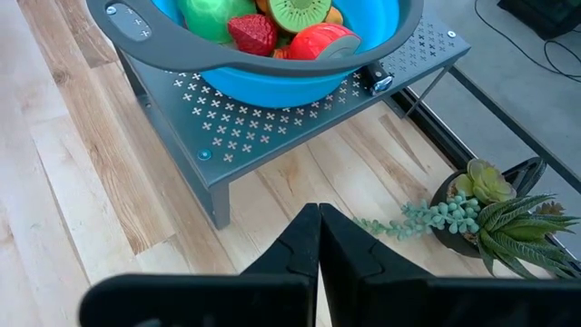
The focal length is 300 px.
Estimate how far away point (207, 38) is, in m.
0.218
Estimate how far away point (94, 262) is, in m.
0.292
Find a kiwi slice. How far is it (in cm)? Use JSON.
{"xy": [297, 14], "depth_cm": 21.3}
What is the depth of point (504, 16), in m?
2.253
